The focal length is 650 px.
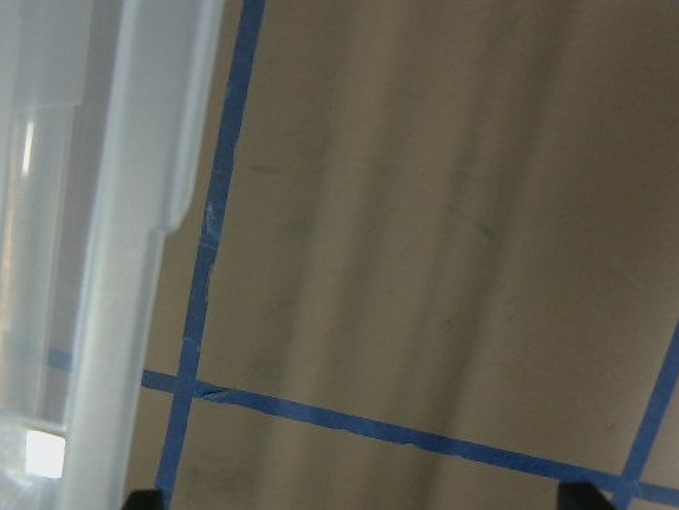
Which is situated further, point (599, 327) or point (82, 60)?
point (599, 327)

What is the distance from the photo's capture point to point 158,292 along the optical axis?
32.2 centimetres

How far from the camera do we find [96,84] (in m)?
0.300

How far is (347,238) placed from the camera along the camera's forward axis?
316 millimetres

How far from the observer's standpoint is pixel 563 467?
0.341 meters

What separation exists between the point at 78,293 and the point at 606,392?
0.890 feet

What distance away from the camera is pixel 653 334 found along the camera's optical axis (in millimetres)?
326

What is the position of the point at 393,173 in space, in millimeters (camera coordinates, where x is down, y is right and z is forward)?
(-39, 26, 310)

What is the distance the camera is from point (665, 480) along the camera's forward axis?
1.123 feet

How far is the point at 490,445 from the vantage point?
0.339 m

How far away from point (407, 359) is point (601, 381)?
0.098 m

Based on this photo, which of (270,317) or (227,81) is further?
(270,317)

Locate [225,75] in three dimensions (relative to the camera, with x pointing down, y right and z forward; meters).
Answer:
(-0.083, -0.053, 0.300)

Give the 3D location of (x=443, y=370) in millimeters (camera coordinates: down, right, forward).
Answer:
(59, 53, 330)

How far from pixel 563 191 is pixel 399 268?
0.279 feet

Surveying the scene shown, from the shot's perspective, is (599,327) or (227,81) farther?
(599,327)

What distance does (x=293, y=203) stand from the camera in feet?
1.025

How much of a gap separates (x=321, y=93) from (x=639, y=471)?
0.830ft

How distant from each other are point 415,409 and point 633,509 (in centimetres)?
12.9

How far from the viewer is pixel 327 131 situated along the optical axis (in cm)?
30.5

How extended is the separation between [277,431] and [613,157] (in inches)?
8.41
